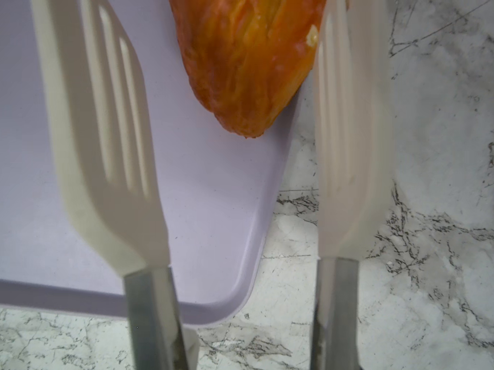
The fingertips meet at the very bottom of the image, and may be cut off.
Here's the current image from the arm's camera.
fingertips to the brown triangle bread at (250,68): 11.2 cm
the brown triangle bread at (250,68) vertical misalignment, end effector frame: up by 9.1 cm
